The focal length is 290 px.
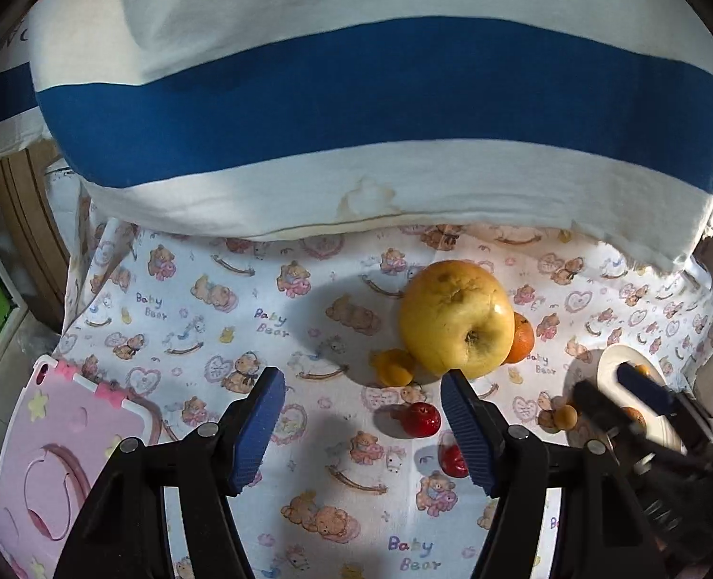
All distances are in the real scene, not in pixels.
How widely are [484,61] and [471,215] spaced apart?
80mm

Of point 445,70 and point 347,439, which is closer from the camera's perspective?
point 445,70

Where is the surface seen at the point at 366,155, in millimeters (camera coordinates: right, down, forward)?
(5, -63, 127)

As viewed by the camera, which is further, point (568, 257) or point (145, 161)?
point (568, 257)

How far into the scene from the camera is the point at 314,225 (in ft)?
0.47

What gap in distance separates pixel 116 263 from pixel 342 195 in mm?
269

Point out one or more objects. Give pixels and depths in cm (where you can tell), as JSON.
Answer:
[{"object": "big yellow apple", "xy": [457, 319], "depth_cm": 17.5}, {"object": "pink moulded tray", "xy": [68, 445]}, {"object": "small yellow-orange fruit", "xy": [394, 367], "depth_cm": 20.2}, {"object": "orange", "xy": [521, 338], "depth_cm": 22.2}]

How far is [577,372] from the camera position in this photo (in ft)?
0.79

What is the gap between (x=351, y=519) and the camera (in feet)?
0.46

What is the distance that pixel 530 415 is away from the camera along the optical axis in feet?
0.67

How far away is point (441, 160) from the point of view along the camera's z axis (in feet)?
0.41

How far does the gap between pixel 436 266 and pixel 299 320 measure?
0.12m

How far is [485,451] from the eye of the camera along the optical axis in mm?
63

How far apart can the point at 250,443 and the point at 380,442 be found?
13.1cm

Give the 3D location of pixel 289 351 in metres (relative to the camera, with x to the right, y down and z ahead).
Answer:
(-0.054, 0.050, 0.226)

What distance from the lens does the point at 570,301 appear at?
242 mm

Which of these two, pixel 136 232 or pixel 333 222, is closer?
pixel 333 222

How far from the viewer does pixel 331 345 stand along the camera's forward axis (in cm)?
23.6
